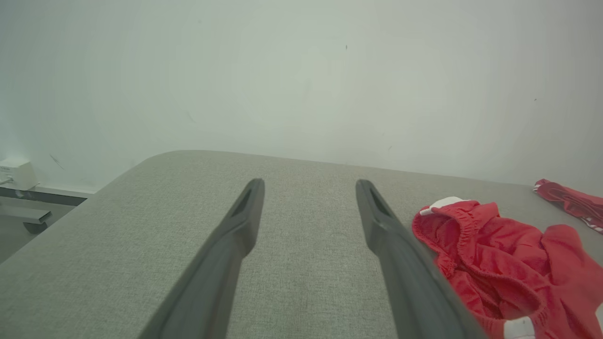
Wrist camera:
est. distance pixel 378,50 to pixel 189,116 (inches) ... 21.1
pixel 49,115 camera range (inches) ... 24.7
pixel 426,102 camera distance (inches) ... 24.5
viewer distance to pixel 466,327 (inches) ... 1.9
